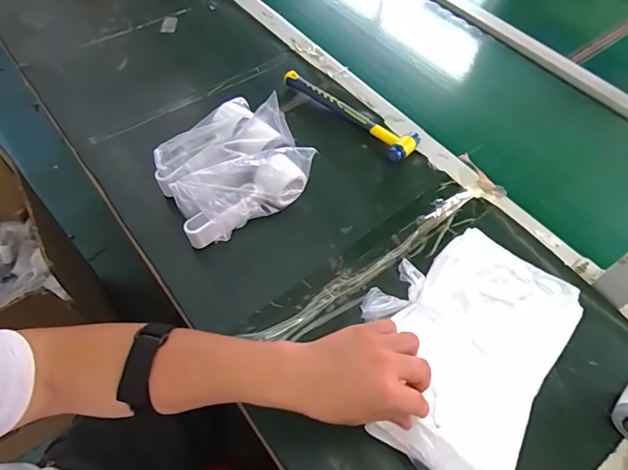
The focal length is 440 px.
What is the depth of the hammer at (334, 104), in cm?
69.0
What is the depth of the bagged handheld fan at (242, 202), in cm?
56.8
